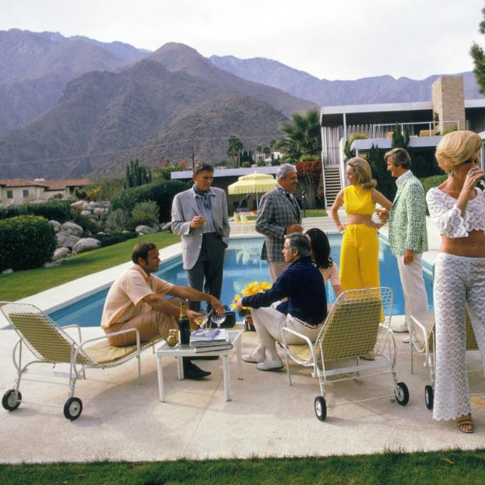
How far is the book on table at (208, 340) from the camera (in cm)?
414.1
